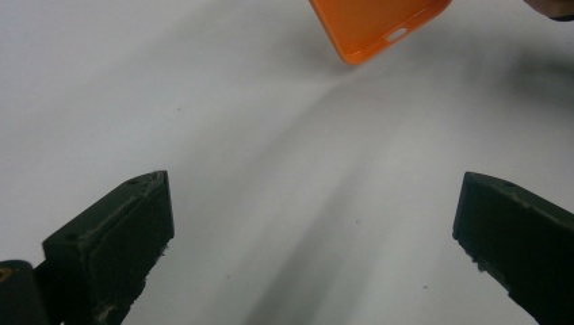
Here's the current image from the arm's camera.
Q: What distance is the spot at pixel (187,38) from the camera at? Reply in plain English.
A: It's roughly 212 mm from the lens.
Q: Can you tell how far the spot at pixel (10,132) is from the camera? Reply in plain English.
A: It's 163 mm away.
Q: Tell me: the spot at pixel (118,268) or the spot at pixel (103,109), which is nearer the camera? Reply in plain English.
A: Pretty sure it's the spot at pixel (118,268).
